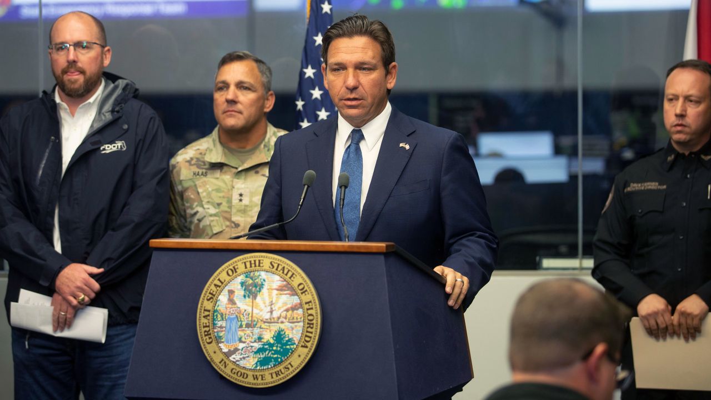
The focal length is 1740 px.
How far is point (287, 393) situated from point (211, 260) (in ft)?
1.42

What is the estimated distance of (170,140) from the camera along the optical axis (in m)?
11.2

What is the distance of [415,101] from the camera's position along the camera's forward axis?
1113 cm

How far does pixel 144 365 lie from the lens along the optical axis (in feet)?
14.7

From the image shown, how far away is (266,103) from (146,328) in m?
4.52

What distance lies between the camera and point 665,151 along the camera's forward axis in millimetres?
8383

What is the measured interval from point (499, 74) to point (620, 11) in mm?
857

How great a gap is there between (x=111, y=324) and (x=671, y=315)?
248cm

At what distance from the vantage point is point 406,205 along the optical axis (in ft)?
18.0

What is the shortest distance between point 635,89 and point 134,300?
4.38 meters

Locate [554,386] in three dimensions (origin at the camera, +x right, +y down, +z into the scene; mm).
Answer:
(337, 317, 2947)

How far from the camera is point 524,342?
3.16 metres

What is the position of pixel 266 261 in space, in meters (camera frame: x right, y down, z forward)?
(-0.22, 0.15, 4.29)

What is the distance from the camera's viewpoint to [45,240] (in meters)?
7.50

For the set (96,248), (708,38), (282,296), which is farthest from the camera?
(708,38)

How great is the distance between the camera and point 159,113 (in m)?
11.2

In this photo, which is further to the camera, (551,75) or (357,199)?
(551,75)

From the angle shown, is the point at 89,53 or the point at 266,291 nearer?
the point at 266,291

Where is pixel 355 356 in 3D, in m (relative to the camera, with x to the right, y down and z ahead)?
(0.00, 0.37, 4.17)

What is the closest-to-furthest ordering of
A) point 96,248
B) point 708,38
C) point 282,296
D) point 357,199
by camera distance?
point 282,296, point 357,199, point 96,248, point 708,38

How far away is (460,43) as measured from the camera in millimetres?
11164

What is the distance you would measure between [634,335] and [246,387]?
153 inches

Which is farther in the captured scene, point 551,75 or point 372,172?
point 551,75
